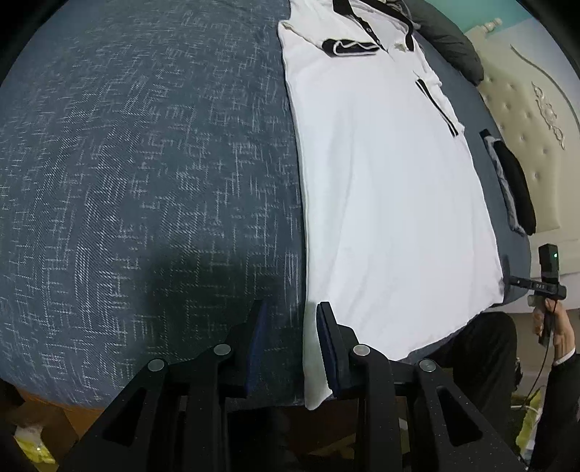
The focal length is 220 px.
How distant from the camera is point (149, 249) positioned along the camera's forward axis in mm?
118

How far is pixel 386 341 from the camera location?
0.19 metres

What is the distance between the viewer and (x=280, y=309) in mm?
150

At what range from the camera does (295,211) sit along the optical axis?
0.16 meters

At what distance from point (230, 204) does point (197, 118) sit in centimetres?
7.4

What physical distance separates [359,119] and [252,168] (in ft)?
0.49

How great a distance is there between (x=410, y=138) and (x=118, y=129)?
0.33 meters

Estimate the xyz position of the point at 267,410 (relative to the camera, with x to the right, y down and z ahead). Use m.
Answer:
(-0.017, 0.124, 0.139)

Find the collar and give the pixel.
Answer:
[343, 7]

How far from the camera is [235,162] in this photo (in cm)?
14.8

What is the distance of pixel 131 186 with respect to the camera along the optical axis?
4.50 inches

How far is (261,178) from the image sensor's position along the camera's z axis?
15.5 centimetres

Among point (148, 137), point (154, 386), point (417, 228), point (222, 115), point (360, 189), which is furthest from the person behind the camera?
point (417, 228)

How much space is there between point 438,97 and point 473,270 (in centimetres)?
41.0

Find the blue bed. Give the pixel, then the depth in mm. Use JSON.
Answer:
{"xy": [144, 181], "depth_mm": 119}

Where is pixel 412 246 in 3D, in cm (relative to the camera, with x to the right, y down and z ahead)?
(13.4, -0.2, 21.8)

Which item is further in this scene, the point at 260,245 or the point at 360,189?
the point at 360,189

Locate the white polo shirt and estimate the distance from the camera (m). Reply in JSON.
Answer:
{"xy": [381, 181], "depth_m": 0.209}

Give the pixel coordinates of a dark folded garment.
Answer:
[514,189]

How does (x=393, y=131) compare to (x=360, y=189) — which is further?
(x=393, y=131)

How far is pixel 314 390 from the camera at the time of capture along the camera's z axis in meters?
0.14
